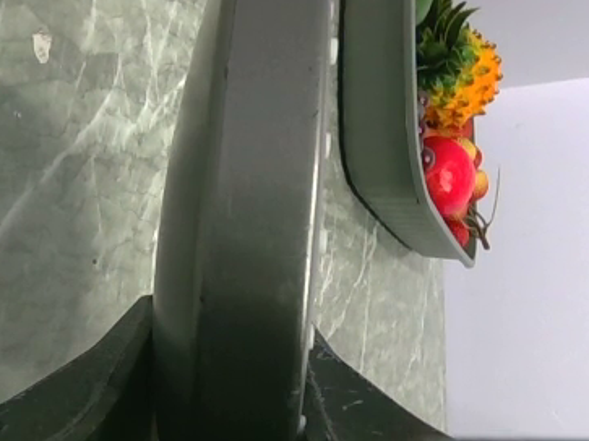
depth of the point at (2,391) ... 180 mm
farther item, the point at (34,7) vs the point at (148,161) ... the point at (148,161)
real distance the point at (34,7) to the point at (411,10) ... 324 mm
